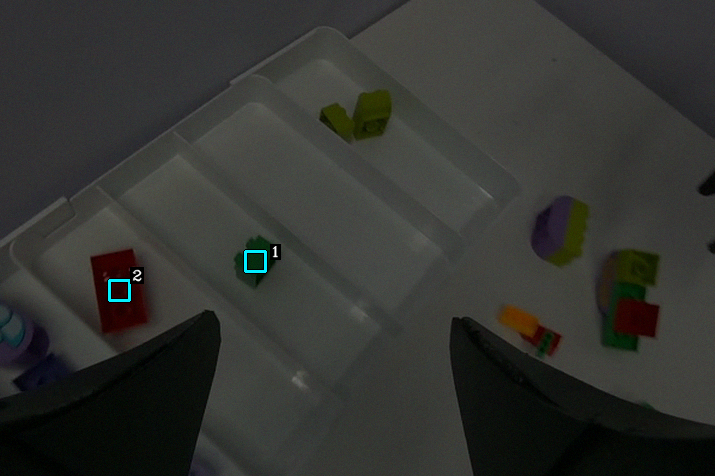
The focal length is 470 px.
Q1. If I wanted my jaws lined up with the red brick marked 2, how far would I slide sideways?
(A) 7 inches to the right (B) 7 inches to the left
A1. (B) 7 inches to the left

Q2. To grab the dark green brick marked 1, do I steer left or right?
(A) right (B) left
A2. (B) left

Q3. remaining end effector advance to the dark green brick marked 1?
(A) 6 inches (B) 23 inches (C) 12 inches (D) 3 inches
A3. (A) 6 inches

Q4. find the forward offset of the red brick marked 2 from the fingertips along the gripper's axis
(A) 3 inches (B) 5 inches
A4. (B) 5 inches

